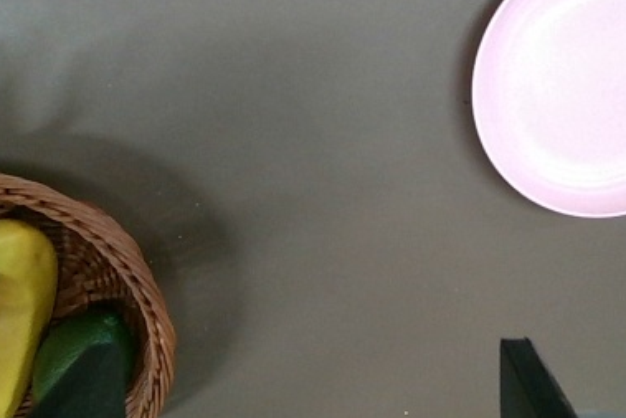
the long yellow banana located at <10, 251> sideways distance from gripper = 196 millimeters to the left
Own-frame vertical end effector shift toward the bare pink plate located at <616, 58> = up
lateral correction for the bare pink plate located at <616, 58> = right
